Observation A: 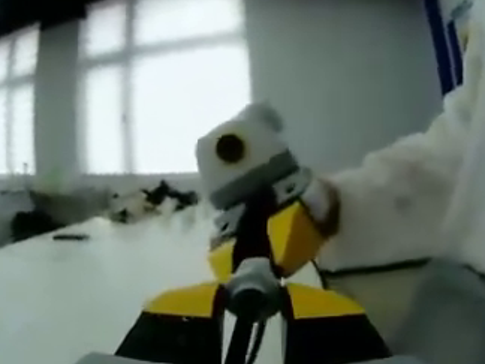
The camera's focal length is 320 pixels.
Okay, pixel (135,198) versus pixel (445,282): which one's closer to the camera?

pixel (445,282)

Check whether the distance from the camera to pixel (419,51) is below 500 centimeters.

yes

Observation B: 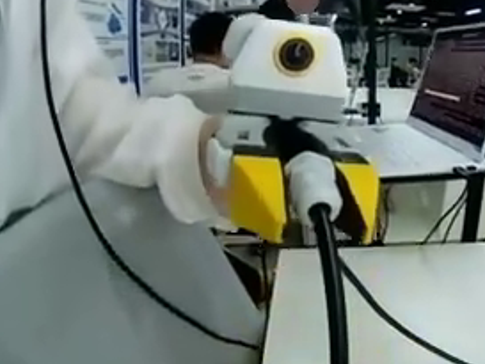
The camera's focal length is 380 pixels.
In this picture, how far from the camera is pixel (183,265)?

about 36 centimeters

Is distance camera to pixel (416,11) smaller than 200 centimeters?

no

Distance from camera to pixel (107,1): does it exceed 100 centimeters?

yes

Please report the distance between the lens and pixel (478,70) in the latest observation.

about 53 centimeters

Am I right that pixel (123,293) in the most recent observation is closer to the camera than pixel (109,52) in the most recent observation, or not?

yes

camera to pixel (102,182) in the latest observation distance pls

about 31 centimeters

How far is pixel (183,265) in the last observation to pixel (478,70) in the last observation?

about 56 centimeters

